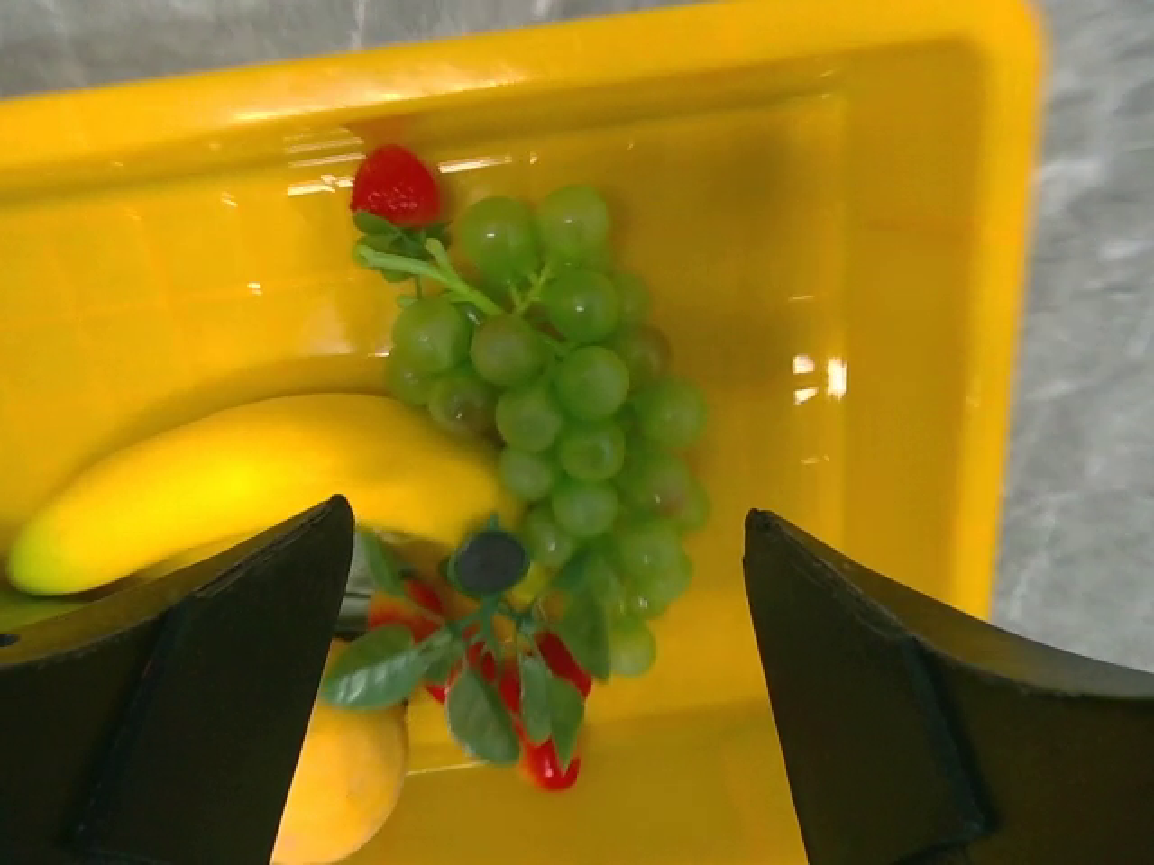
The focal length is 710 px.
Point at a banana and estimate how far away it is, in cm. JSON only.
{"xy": [237, 476], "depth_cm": 18.6}
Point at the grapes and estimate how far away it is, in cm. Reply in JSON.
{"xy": [554, 418], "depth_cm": 17.9}
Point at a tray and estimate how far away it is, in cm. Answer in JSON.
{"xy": [902, 217], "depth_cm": 17.9}
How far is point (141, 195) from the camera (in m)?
0.189
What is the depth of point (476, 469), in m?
0.192
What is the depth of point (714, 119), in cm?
19.1
